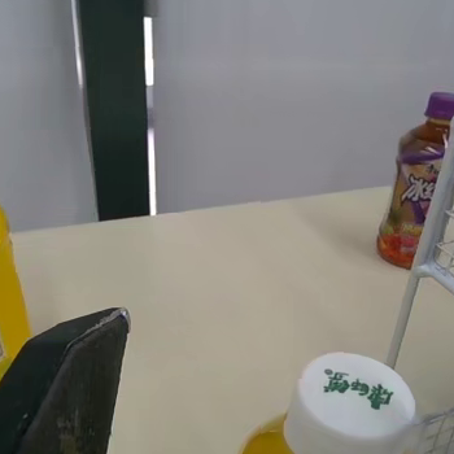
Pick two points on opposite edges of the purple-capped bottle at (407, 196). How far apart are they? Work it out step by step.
True span: about 15.4 cm
Edges: (390, 262), (436, 93)
Apparent span = sqrt((436 - 390)^2 + (262 - 93)^2) = 175 px
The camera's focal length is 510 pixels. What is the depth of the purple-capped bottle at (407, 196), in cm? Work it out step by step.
Depth = focal length * true span / apparent span = 510 * 15.4 / 175 = 44.9 cm
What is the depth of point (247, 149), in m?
0.725
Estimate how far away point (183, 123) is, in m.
0.666
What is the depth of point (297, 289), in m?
0.435
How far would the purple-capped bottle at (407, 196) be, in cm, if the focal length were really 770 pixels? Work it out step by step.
Depth = focal length * true span / apparent span = 770 * 15.4 / 175 = 67.8 cm
